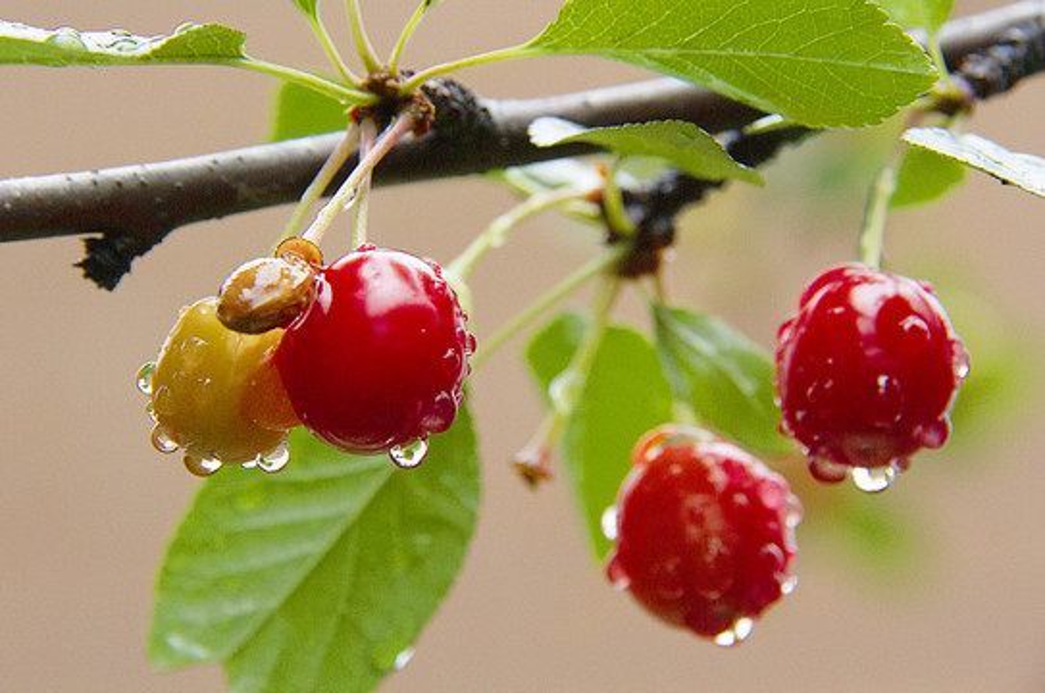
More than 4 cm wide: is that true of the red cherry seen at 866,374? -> no
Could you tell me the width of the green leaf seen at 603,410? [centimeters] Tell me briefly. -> About 1.4 cm across.
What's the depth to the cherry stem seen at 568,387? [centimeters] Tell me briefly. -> 16.3 cm or so.
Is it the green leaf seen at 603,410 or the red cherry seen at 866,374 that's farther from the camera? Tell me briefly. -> the green leaf
